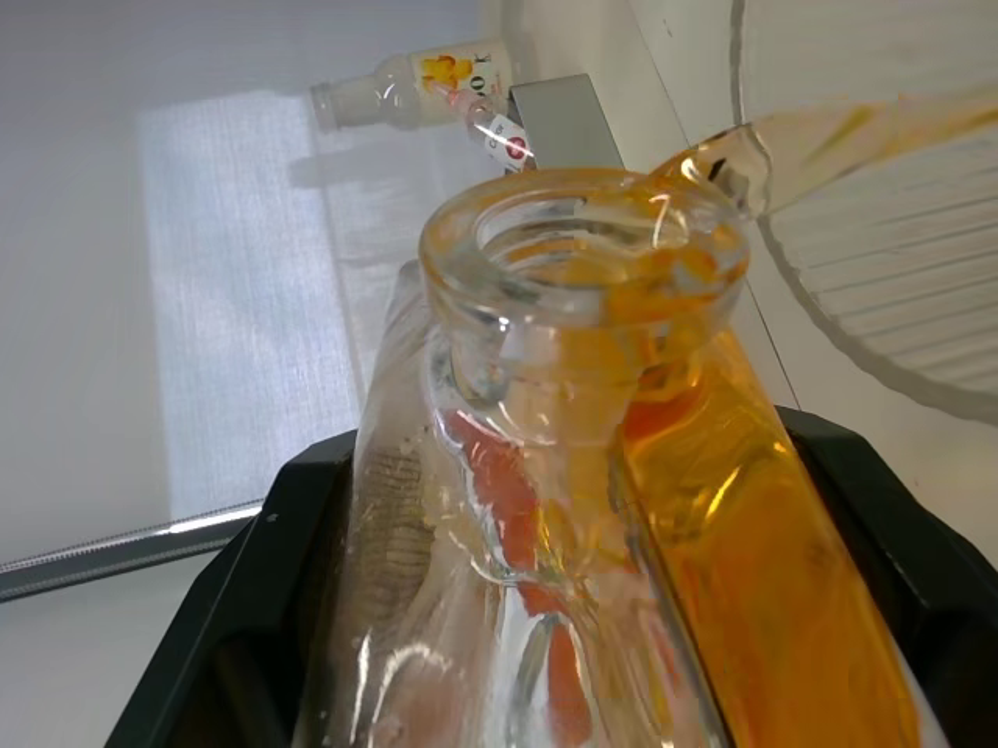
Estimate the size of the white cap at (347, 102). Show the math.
Real span ≈ 5.8 cm
Opposite edges: (315, 108), (379, 98)
Span in the image = √((379 − 315)² + (108 − 98)²) = 65 px
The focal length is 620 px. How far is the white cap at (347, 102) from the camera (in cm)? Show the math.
Depth = focal length × real span ÷ span in the image = 620 × 5.8 ÷ 65 = 55.3 cm
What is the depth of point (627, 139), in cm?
36.9
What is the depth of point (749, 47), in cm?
22.1
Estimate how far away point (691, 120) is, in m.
0.285
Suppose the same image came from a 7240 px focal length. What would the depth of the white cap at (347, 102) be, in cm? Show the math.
Depth = focal length × real span ÷ span in the image = 7240 × 5.8 ÷ 65 = 646.0 cm
